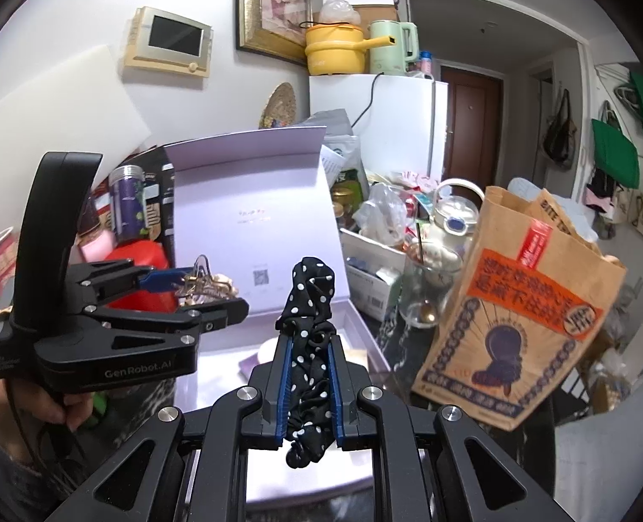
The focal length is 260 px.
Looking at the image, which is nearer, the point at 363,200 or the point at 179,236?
the point at 179,236

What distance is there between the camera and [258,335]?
0.33 meters

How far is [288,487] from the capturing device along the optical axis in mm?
178

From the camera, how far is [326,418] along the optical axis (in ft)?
0.28

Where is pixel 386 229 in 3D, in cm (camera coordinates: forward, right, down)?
(43.5, 11.1, -5.4)

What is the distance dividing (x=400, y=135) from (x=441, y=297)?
67.4 centimetres

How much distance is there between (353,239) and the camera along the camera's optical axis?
0.39 meters

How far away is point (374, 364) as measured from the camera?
27.7 centimetres

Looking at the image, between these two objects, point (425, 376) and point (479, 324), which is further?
point (425, 376)

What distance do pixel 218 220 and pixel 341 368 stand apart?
0.29 m

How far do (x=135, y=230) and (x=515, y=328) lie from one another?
447 millimetres

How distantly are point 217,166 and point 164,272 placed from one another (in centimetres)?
22.3

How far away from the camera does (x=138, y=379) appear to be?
0.09 m

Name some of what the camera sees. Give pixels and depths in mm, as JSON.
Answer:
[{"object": "black dotted scrunchie", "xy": [310, 319], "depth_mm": 116}]

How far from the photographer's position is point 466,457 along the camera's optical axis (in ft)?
0.15

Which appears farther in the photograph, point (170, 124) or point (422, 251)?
point (170, 124)

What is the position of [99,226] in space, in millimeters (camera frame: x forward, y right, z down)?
(277, -323, -56)

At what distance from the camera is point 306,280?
0.13 meters
